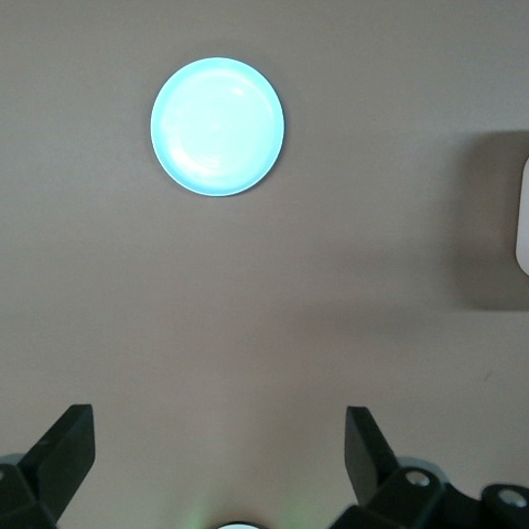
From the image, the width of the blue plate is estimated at 18.4 centimeters.
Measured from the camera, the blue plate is 59.8 centimeters away.
